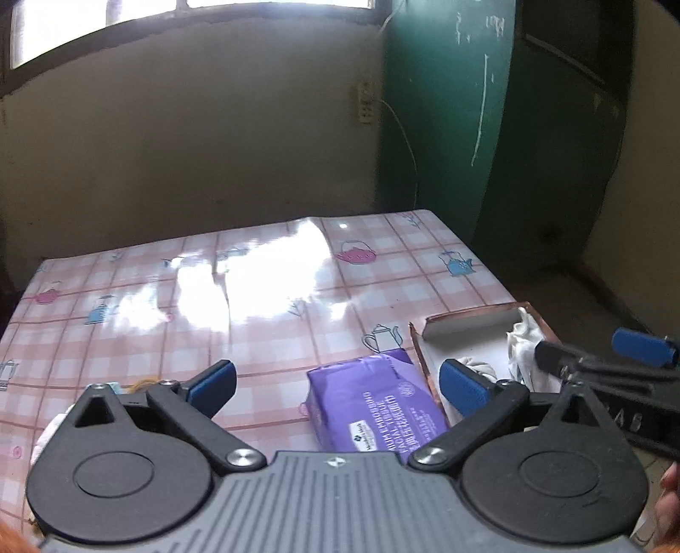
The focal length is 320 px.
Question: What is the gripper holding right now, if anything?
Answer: Nothing that can be seen

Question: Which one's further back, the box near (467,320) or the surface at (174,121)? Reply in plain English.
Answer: Between the box near (467,320) and the surface at (174,121), the greater distance from the camera belongs to the surface at (174,121).

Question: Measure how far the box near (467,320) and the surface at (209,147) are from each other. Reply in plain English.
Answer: The surface at (209,147) lies at a distance from the box near (467,320) of about 95.1 centimetres.

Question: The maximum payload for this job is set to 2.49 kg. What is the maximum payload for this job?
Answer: The maximum payload is 2.49 kg.

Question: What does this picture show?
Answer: A gripper's black jaws with blue pads face a table with a checked, teapot-patterned cover, on which there are a purple package and an open box with white items in it, in a room with a green panel or door.

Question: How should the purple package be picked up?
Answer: Gently, by its sides, without tearing it

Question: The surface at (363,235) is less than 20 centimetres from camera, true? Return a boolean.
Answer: false

